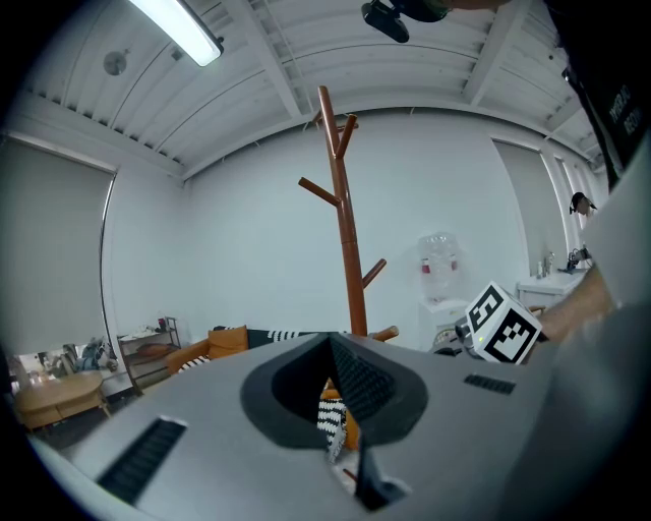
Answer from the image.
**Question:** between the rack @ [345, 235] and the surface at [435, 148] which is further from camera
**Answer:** surface at [435, 148]

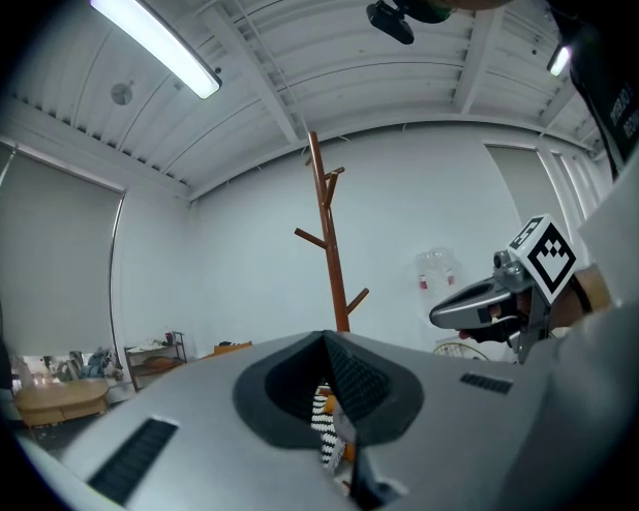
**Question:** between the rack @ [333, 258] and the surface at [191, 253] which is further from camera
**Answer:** surface at [191, 253]

